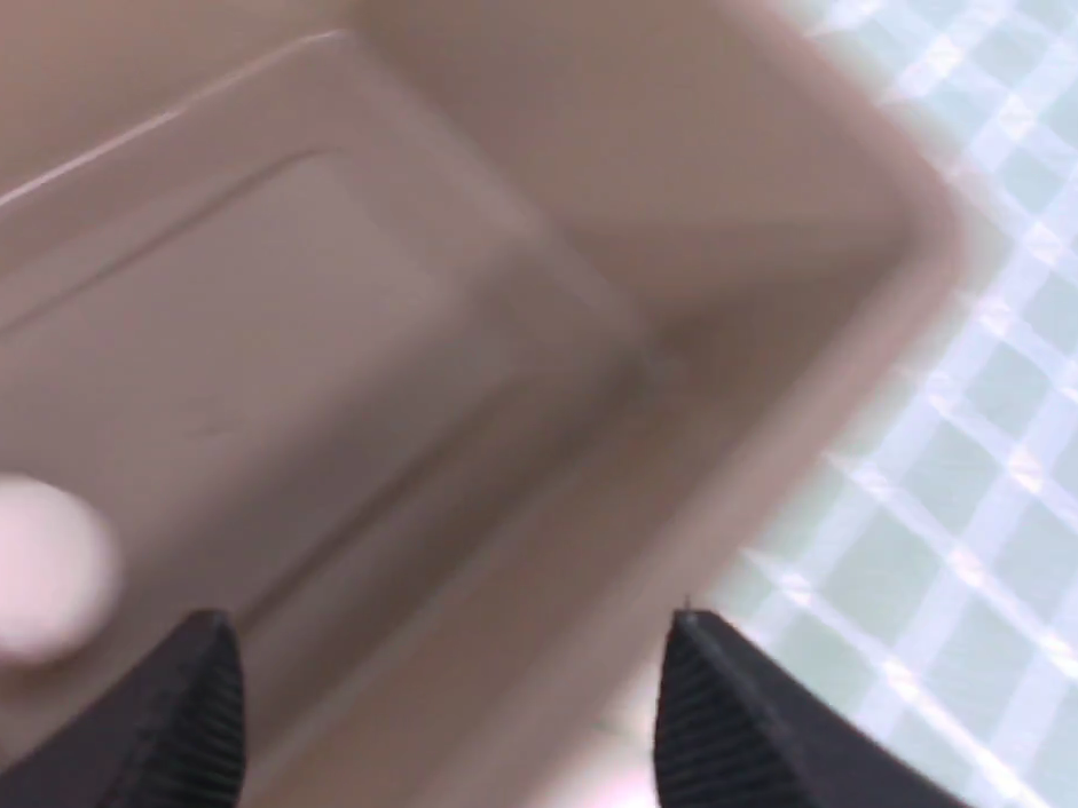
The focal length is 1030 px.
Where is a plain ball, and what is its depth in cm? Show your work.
Location: (6, 570)
Edges: (7, 475), (7, 664)
Size in the image = 664 - 475 = 189 px
Real size ≈ 4.5 cm
Depth = focal length · real size / size in the image = 1030 · 4.5 / 189 = 24.5 cm
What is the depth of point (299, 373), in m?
0.281
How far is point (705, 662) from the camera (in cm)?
10.1
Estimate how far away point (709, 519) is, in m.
0.190
